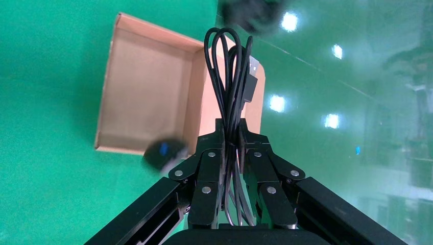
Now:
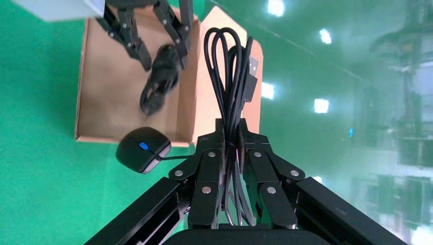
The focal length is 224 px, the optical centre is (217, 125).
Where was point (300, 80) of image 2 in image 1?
[308, 97]
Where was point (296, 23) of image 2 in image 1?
[306, 41]
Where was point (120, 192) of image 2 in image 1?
[130, 197]
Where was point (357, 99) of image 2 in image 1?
[366, 117]
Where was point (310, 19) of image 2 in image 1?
[320, 37]
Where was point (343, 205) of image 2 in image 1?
on the gripper
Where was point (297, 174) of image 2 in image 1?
on the gripper
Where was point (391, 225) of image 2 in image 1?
out of view
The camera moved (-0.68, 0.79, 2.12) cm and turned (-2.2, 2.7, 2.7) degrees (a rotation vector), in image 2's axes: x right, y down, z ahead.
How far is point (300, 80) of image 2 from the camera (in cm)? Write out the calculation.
Match in image 1: (308, 97)
Lens distortion: small
With the camera's turn undone = (308, 97) rotated by (2.2, -2.7, -2.7) degrees = (295, 85)
Disparity in x = 295 − 300 = -5 px, too small to triangulate
Estimated depth ≈ 61.5 cm
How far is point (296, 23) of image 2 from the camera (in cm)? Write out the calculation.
Match in image 1: (306, 41)
Lens distortion: small
With the camera's turn undone = (306, 41) rotated by (2.2, -2.7, -2.7) degrees = (291, 29)
Disparity in y = 29 − 23 = 6 px, too small to triangulate
Estimated depth ≈ 61.2 cm
